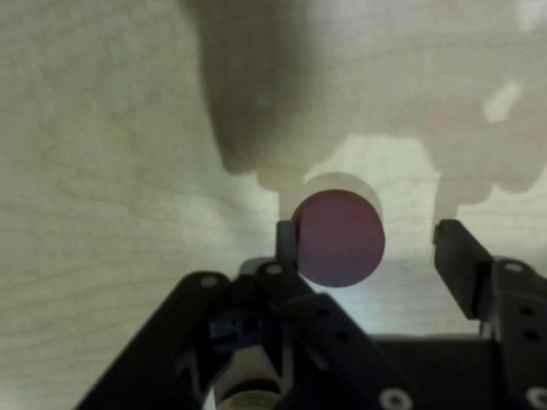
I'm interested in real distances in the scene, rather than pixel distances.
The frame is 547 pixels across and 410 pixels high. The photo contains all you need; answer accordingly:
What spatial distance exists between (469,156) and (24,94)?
7.17 inches

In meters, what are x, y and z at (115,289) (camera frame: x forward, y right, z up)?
(0.196, -0.072, -0.039)

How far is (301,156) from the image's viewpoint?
0.171 m

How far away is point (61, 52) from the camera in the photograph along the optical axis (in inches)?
6.71

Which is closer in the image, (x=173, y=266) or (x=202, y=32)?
(x=202, y=32)

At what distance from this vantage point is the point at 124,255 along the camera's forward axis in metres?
0.191

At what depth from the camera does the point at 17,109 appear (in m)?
0.178

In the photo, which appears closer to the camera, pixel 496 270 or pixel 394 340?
pixel 394 340

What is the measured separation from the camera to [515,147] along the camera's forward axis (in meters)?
0.161

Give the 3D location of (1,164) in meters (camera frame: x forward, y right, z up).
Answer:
(0.185, -0.116, 0.017)

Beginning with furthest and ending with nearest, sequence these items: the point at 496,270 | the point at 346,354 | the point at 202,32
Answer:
1. the point at 202,32
2. the point at 496,270
3. the point at 346,354

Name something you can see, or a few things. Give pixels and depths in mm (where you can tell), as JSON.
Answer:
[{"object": "bottle", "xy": [249, 399]}, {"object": "lid", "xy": [341, 239], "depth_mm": 161}]

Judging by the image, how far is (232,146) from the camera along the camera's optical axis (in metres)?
0.173

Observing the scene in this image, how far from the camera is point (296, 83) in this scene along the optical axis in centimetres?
16.4

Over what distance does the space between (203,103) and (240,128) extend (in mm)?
18

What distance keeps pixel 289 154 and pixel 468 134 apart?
0.072m

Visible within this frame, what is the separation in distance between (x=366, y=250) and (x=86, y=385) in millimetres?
156

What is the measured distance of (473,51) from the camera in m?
0.154
